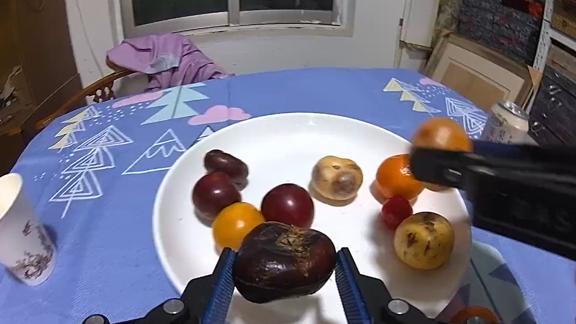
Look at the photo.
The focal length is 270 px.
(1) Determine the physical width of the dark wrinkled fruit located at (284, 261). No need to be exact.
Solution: 40mm
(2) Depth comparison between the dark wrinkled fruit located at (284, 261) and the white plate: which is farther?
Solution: The white plate
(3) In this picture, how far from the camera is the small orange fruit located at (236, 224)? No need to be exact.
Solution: 173mm
